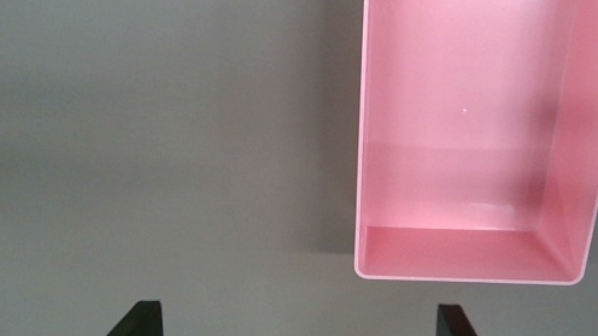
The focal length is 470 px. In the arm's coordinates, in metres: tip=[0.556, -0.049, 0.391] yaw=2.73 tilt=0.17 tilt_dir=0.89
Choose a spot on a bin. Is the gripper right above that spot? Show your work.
Bin: pixel (574, 93)
Where the gripper would land: (337, 103)
Gap right in the picture: about 0.256 m
Gap up in the picture: about 0.016 m
Picture right, in the arm's axes = (cos(yaw), sin(yaw)) = (cos(2.73), sin(2.73)) = (-0.916, 0.400)
Picture up, in the arm's axes = (-sin(yaw), cos(yaw)) = (-0.400, -0.916)
Move = gap right * picture right + gap up * picture up = 0.256 * (-0.916, 0.400) + 0.016 * (-0.400, -0.916) = (-0.241, 0.088) m
Target = tip + move = (0.556, -0.049) + (-0.241, 0.088) = (0.315, 0.039) m
Distance to move = sqrt((-0.241)^2 + 0.088^2) = 0.257 m
Lined up (within 0.02 m)? 0.257 >= 0.02, so no
